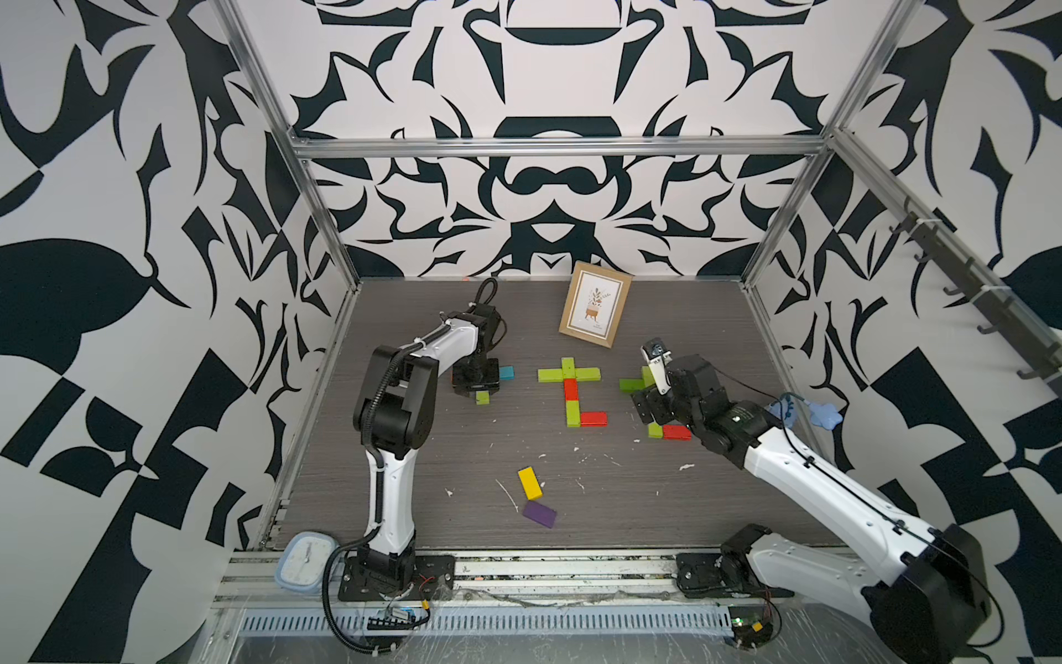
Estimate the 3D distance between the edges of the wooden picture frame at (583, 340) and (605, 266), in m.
0.195
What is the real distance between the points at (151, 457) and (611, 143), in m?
1.004
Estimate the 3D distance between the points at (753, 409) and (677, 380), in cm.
10.6
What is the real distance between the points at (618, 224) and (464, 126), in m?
0.469
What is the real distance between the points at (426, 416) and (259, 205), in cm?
62.9
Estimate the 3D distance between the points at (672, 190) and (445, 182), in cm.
56.8
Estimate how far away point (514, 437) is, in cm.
93.3
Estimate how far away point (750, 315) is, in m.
1.189
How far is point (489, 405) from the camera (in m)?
0.971
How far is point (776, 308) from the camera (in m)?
1.159
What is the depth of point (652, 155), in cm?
98.4
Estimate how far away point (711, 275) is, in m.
1.274
